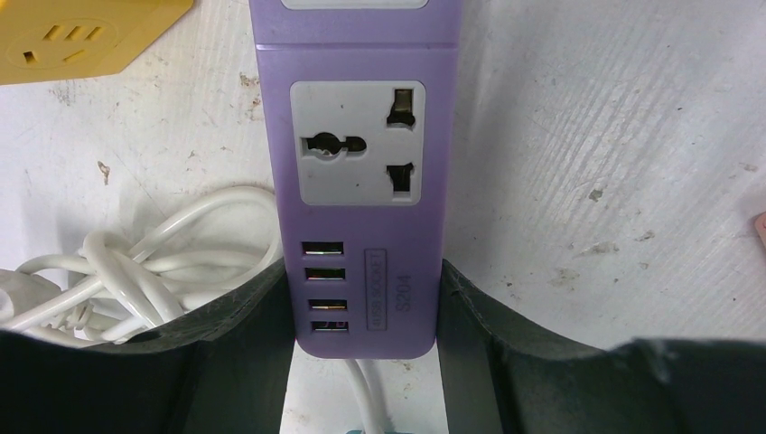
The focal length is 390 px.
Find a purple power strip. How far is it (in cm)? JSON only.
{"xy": [325, 44], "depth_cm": 9.1}
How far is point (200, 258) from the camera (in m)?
0.176
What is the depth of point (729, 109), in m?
0.111
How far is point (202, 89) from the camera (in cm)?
15.4
